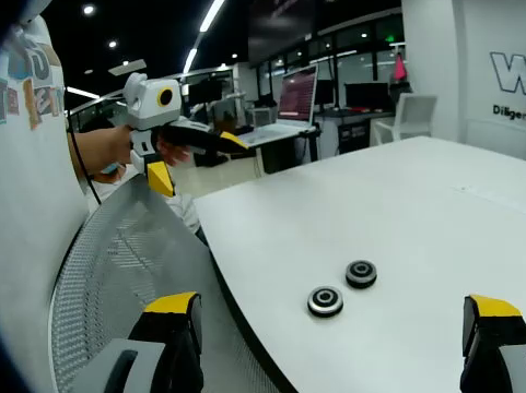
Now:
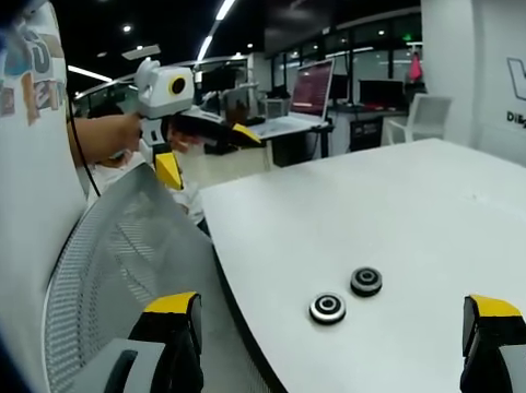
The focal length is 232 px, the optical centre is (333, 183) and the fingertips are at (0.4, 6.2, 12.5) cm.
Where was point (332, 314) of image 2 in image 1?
[330, 307]
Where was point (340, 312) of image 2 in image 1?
[337, 304]
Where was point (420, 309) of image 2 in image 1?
[416, 298]
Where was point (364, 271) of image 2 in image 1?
[358, 264]
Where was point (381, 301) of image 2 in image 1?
[377, 292]
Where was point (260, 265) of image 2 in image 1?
[257, 266]
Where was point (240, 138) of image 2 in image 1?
[228, 145]
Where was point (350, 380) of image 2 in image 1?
[351, 370]
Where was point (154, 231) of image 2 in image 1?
[152, 237]
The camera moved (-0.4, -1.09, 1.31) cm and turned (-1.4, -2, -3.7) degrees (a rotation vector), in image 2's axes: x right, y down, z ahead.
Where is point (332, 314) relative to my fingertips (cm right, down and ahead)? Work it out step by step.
In image 1: (330, 307)
Lens distortion: too large to triangulate
Depth by eye ≈ 23.0 cm
Right of the camera ≈ 0.0 cm
Down from the camera ≈ 14.8 cm
From the fingertips = (right, down, depth) - fingertips = (0.0, 14.8, 23.0) - (0.4, 6.2, 12.5) = (-0.4, 8.6, 10.5) cm
Between the fingers? no
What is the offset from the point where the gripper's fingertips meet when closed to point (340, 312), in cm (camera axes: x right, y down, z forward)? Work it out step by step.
In image 1: (337, 304)
Lens distortion: too large to triangulate
Depth by eye ≈ 23.5 cm
Right of the camera ≈ 0.8 cm
Down from the camera ≈ 14.7 cm
From the fingertips = (right, down, depth) - fingertips = (0.8, 14.7, 23.5) - (0.4, 6.2, 12.5) = (0.4, 8.5, 11.0) cm
Between the fingers? no
